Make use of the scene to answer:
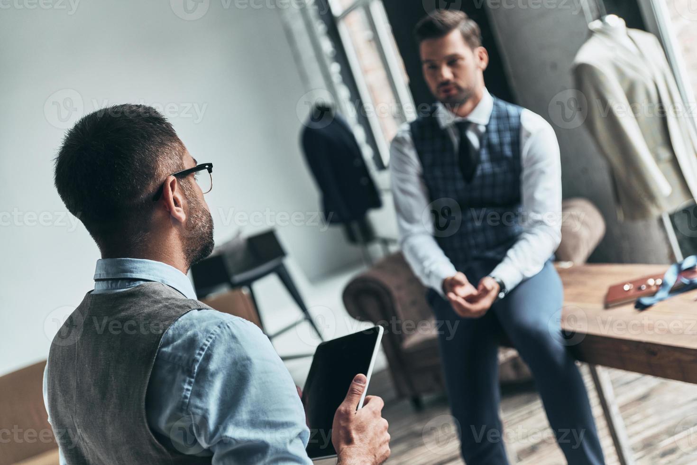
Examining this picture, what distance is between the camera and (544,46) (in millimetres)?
2633

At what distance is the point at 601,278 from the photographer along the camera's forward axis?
1990mm

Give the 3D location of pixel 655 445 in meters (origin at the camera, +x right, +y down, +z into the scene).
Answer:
(0.96, 0.67, 1.94)

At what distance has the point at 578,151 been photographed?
2670mm

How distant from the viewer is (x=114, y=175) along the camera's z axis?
833 mm

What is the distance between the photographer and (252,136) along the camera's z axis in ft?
19.6

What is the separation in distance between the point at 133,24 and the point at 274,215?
2.15 m

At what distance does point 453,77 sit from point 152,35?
450cm

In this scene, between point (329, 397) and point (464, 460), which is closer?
point (329, 397)

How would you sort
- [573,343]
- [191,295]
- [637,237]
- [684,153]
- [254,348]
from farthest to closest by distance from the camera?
1. [637,237]
2. [684,153]
3. [573,343]
4. [191,295]
5. [254,348]

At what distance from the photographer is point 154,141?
2.83ft

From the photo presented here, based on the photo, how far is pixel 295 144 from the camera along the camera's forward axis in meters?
6.16

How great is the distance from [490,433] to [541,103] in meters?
1.62

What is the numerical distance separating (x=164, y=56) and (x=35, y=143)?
4.50 feet

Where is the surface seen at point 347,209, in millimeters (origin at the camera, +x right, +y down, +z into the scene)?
(-8, -166, 4363)

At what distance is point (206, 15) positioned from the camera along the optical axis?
5.82 meters

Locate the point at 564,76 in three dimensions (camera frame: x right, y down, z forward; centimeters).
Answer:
(90, -65, 257)

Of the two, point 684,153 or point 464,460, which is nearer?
point 464,460

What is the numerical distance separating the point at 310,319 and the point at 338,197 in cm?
93

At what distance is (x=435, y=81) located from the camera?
6.20 feet

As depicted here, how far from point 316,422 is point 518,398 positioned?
67.3 inches

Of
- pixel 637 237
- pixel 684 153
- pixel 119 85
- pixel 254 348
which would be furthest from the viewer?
pixel 119 85

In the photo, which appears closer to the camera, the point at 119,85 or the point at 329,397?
the point at 329,397
